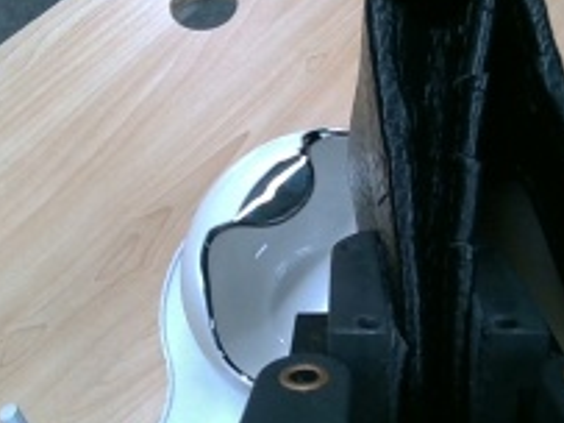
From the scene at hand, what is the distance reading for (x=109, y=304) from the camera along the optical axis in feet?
1.186

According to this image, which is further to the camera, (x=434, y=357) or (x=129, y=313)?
(x=129, y=313)

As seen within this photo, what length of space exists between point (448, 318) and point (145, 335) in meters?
0.292

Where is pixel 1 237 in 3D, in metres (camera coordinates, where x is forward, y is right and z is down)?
(0.388, -0.169, 0.017)

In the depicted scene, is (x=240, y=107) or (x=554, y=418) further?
(x=240, y=107)

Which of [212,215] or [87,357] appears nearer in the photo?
[212,215]

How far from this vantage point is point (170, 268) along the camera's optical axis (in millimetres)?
363

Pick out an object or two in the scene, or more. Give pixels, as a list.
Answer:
- wallet [457, 123]
- mirror [268, 260]

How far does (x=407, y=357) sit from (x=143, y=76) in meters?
0.389

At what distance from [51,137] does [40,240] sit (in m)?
0.074

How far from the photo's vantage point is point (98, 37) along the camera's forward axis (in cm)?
45.5

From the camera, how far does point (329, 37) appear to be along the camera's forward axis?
1.440ft

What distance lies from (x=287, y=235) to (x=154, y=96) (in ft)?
0.547

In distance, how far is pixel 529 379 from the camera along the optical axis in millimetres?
73

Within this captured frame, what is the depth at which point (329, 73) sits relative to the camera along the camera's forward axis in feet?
1.392

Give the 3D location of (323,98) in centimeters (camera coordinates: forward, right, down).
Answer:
(41.5, 3.0, -7.6)

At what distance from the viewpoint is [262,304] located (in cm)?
33.0

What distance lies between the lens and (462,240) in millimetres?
85
